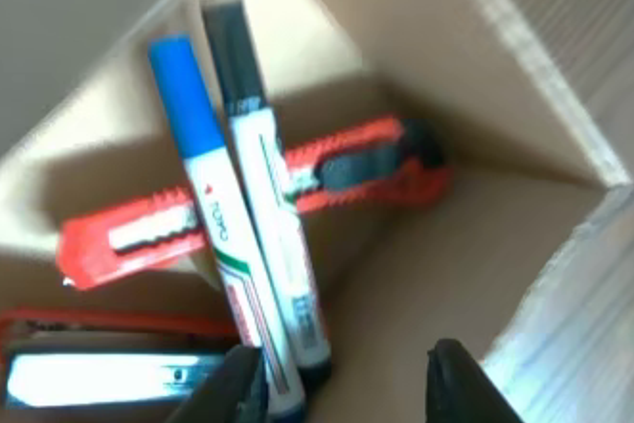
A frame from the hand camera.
Operator: State the lateral offset of the marker seen at <175, 71> with respect to the gripper tips. Use a full sentence.
Robot: I need to move sideways to line up with the marker seen at <175, 71>, and the move is 49 mm left.
Operator: what's the forward distance to the marker seen at <175, 71> from the fingertips along the gripper's pointing direction
Use a full sentence.
Robot: Moving straight along its axis, the tool tip reaches the level of the marker seen at <175, 71> after 114 mm.
Operator: How far to the left or right of where the gripper is pointing is the red box cutter? Use a full sentence.
Robot: The lateral offset of the red box cutter from the gripper fingertips is 16 mm right.
Operator: remaining TCP advance to the red box cutter? Use a full sentence.
Robot: To be level with the red box cutter, the gripper must still advance 141 mm.
Operator: Please tell me if, in the camera image, the end effector must shift up or down to be aimed at the marker seen at <175, 71>. Use a full sentence.
Robot: In my own camera frame, to point at the marker seen at <175, 71> I have to go up.
